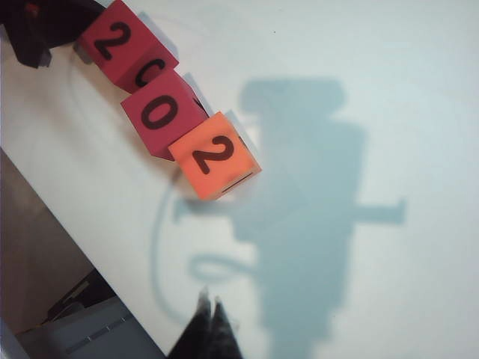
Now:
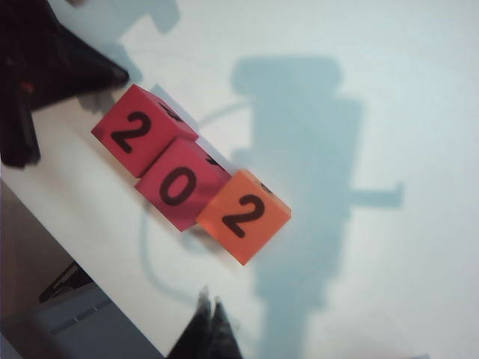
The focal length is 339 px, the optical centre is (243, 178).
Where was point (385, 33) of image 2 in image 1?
[424, 75]
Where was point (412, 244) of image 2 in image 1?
[447, 286]
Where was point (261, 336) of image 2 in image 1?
out of view
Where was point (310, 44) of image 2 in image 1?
[349, 83]
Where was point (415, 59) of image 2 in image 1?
[453, 102]
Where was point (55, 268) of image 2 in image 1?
[66, 282]
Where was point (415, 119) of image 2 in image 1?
[453, 160]
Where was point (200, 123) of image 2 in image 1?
hidden
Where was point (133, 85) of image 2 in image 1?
moved
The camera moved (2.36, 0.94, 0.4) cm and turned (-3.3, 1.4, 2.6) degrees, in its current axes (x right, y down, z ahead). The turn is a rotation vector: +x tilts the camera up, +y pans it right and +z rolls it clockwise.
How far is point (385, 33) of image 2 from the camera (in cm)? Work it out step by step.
Match in image 1: (424, 75)
Lens distortion: small
Without the rotation = (424, 75) rotated by (3.3, -1.4, -2.6) degrees = (412, 47)
Shift in x = 412 - 385 = 27 px
Pixels from centre = 412 - 243 = 169 px
Depth = (focal length * move right - pixels from centre * move ahead) / shift = (339 * 2.36 - 169 * 0.4) / 27 = (800.04 - 67.6) / 27 = 732.44 / 27 = 27.1 cm
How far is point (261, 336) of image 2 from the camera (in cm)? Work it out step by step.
Match in image 1: out of view, so can't triangulate
Estimated depth ~ 29.4 cm
